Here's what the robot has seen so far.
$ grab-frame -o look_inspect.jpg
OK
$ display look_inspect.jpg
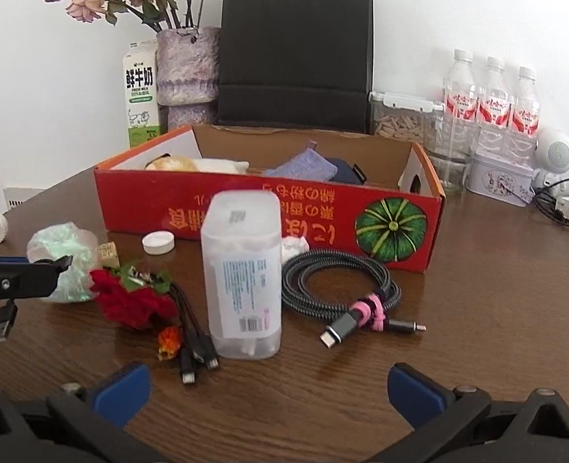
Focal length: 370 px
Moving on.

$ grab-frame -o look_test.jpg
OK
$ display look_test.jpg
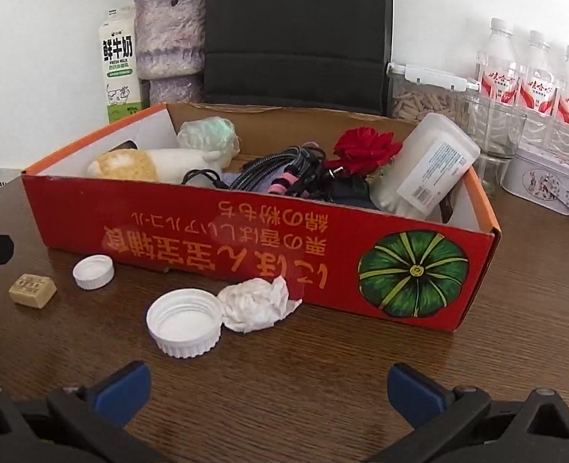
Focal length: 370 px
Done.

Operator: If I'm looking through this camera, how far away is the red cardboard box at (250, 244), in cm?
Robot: 20.3 centimetres
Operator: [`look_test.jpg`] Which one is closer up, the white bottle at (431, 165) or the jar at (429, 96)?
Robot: the white bottle
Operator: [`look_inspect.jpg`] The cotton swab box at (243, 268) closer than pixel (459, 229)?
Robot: yes
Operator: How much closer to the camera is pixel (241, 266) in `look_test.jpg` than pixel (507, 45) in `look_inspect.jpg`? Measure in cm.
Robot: 29.4 centimetres
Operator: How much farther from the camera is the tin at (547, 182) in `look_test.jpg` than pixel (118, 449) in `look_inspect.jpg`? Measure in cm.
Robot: 31.4 centimetres
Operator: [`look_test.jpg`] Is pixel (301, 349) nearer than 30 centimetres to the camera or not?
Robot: yes
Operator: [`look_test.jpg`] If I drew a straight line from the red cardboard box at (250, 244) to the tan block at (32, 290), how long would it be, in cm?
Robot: 15.5 centimetres
